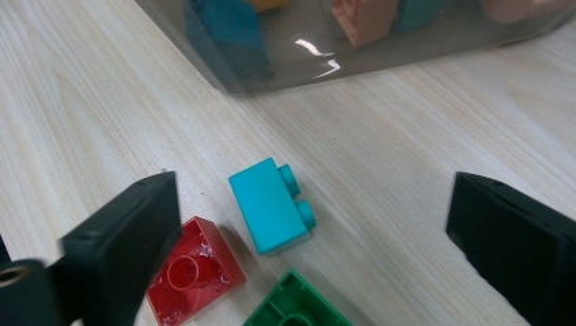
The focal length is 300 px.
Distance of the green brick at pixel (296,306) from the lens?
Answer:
Roughly 11.1 centimetres from the viewpoint.
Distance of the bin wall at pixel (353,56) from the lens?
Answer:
Roughly 13.8 centimetres from the viewpoint.
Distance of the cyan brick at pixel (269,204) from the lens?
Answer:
Roughly 10.8 centimetres from the viewpoint.
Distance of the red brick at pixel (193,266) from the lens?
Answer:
Roughly 11.9 centimetres from the viewpoint.
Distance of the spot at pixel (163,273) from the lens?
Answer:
Roughly 11.8 centimetres from the viewpoint.
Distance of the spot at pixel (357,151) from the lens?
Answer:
Roughly 14.3 centimetres from the viewpoint.
